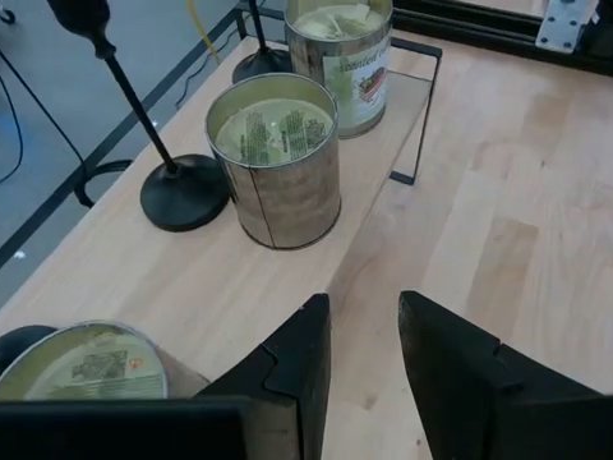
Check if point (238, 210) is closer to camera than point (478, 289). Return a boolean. true
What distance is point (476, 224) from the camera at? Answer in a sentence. Point (476, 224) lies at roughly 0.461 metres from the camera.
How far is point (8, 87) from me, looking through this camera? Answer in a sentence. Relative to the camera, point (8, 87) sits at a depth of 2.003 metres.
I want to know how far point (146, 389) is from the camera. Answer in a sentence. The camera sees point (146, 389) at a depth of 0.180 metres.
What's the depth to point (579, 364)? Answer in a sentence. Point (579, 364) sits 0.371 metres from the camera.
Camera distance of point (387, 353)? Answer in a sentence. From the lens, point (387, 353) is about 0.369 metres away.
